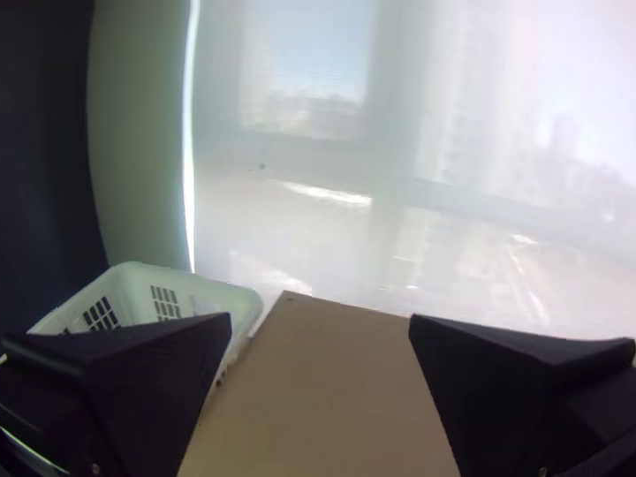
The straight-line distance between the surface at (x=288, y=426) and the surface at (x=365, y=389) is 12 cm.
From the viewpoint of this photo, the surface at (x=288, y=426) is 33 cm away.
Measured from the camera, the surface at (x=409, y=165) is 65 cm away.
The distance from the surface at (x=409, y=165) to the surface at (x=392, y=335) is 37 cm.
